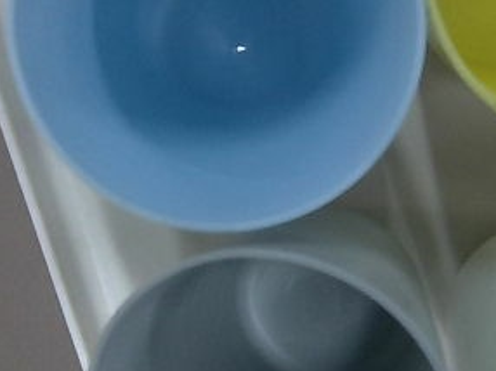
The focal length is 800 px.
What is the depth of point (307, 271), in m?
0.240
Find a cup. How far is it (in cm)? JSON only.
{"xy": [217, 4], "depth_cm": 22.3}
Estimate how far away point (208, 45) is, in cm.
22.4
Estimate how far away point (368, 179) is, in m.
0.238
